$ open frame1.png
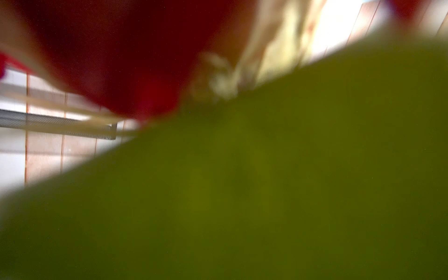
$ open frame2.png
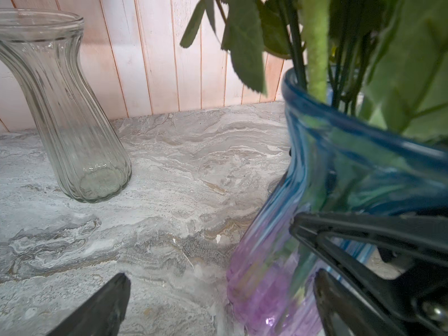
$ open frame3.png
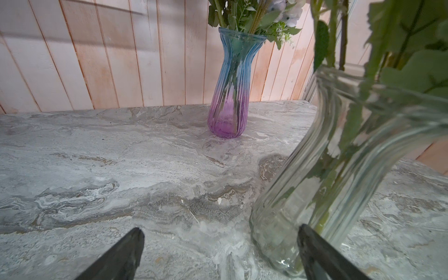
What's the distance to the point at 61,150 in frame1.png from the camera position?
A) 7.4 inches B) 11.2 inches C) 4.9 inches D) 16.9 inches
D) 16.9 inches

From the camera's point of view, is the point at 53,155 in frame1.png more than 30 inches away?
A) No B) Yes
A) No

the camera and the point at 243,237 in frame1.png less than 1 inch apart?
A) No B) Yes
A) No

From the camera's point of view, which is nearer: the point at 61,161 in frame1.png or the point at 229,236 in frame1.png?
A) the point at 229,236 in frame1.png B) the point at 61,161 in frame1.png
A) the point at 229,236 in frame1.png

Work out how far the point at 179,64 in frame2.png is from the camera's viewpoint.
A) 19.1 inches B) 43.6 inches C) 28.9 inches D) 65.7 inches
A) 19.1 inches

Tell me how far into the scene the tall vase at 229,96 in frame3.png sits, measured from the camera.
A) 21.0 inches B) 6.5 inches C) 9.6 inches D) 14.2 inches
D) 14.2 inches

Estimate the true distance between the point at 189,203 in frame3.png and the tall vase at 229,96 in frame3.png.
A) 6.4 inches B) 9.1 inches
B) 9.1 inches

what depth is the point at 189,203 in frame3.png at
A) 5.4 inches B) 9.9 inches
B) 9.9 inches

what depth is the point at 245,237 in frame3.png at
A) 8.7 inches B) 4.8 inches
A) 8.7 inches

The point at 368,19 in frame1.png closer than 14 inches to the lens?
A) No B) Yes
A) No

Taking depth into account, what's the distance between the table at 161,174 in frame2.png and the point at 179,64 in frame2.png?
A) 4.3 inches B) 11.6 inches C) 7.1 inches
B) 11.6 inches

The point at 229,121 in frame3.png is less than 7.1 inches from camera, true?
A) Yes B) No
B) No

